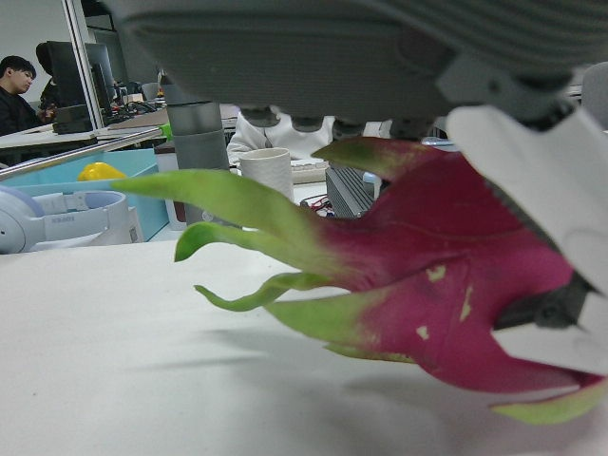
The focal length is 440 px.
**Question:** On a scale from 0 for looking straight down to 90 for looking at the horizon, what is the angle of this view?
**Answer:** 69 deg

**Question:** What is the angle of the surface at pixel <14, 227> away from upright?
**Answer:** 18 deg

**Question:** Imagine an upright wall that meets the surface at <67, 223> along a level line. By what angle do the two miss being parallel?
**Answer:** 1 deg

